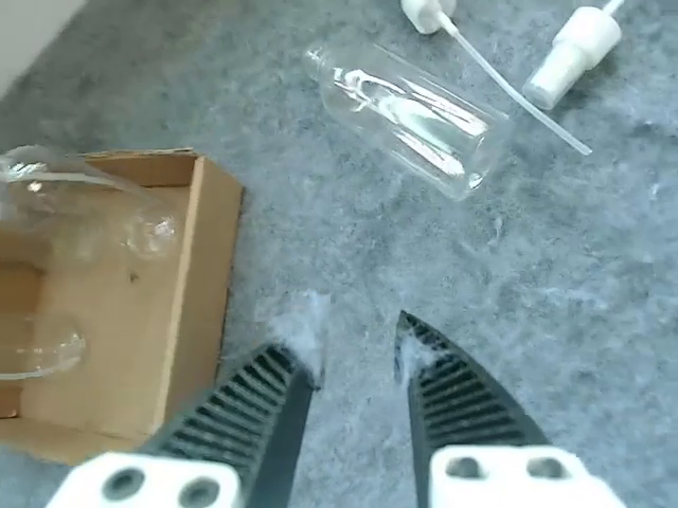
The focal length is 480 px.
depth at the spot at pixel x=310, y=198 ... 10.2in
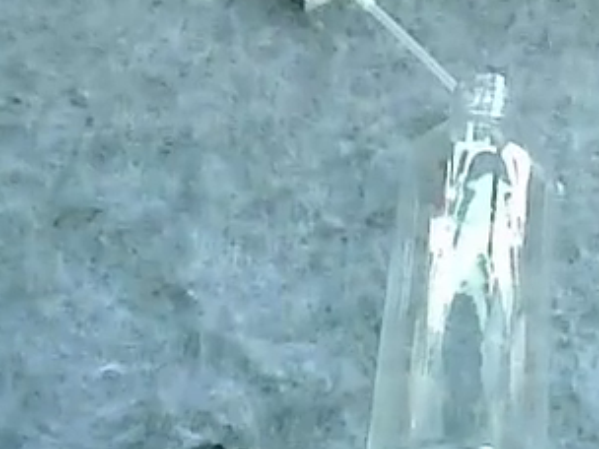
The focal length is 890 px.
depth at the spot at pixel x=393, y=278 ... 9.8in
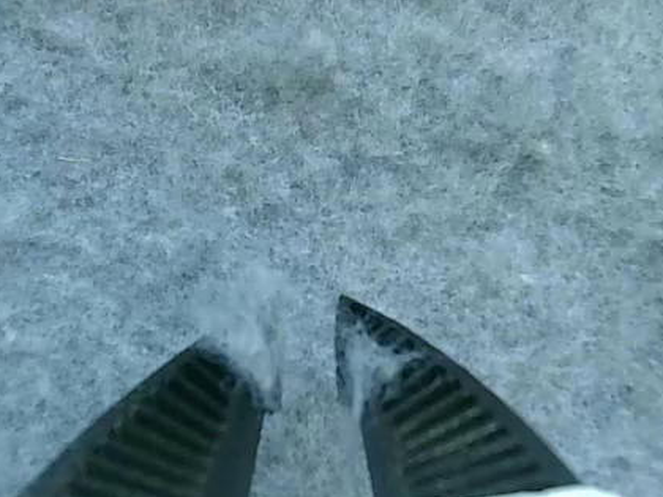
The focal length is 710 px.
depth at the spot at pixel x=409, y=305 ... 5.3in
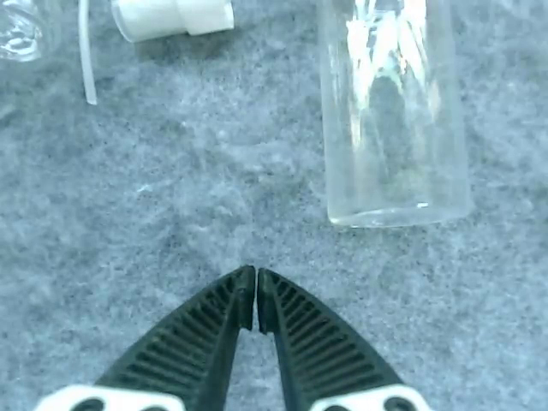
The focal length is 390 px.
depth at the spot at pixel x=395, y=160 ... 5.5in
